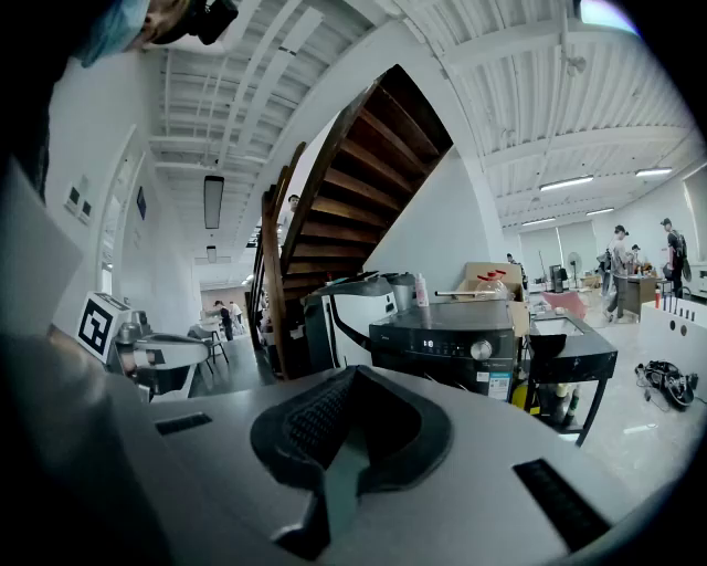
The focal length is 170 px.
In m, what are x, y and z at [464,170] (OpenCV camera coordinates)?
(1.266, -1.315, 1.525)

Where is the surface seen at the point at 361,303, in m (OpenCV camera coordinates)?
(0.037, 0.127, 1.046)

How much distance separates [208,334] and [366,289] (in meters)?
3.414

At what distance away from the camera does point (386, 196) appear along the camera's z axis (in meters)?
1.827

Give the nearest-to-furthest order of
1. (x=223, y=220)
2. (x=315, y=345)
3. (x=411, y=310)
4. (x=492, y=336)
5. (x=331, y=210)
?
1. (x=492, y=336)
2. (x=411, y=310)
3. (x=315, y=345)
4. (x=331, y=210)
5. (x=223, y=220)

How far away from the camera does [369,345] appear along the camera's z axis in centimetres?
101.1

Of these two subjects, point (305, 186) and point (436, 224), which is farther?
point (436, 224)

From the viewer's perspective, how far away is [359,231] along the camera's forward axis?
2.101 m

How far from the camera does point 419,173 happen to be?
1.701 m

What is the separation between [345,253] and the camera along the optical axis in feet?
7.233

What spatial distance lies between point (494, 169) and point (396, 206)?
2044 mm

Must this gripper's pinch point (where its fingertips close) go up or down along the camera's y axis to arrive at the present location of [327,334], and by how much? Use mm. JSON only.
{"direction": "down", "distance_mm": 312}

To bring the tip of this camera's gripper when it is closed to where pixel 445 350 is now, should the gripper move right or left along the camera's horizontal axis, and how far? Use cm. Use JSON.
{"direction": "right", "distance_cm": 32.2}

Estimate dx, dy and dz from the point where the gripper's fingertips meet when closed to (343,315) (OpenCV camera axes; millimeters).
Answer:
(-78, 160, 982)

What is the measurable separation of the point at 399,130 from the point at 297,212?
1253 mm

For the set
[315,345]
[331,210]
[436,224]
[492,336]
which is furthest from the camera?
[436,224]

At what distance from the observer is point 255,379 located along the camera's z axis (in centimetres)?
181.2

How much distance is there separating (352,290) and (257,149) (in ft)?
5.719

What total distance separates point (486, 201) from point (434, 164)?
84.7cm

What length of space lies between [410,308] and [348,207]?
4.122 ft

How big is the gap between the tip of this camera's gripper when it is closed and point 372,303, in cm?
97.2

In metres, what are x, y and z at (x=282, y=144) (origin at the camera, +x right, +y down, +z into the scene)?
(-0.659, -1.246, 1.165)

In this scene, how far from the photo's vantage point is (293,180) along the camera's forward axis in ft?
5.246

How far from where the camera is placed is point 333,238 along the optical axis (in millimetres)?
1822

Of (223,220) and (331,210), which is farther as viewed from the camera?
(223,220)

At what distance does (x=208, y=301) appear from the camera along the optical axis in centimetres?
362.7

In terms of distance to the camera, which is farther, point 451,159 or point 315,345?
point 451,159
